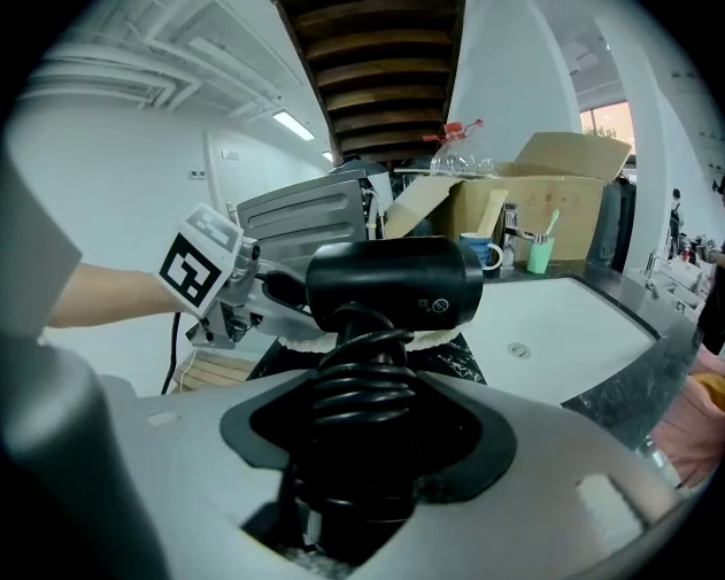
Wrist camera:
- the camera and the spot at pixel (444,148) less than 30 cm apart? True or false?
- false
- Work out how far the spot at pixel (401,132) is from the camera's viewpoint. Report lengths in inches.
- It's about 59.5 in away.
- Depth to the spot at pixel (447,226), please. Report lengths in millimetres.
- About 517 mm from the camera.
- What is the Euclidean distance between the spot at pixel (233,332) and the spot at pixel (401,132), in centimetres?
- Straight line: 233.6 cm.
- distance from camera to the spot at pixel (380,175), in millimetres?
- It's roughly 1095 mm from the lens.
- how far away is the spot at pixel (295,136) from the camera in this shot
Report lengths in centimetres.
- 268.8 cm from the camera.
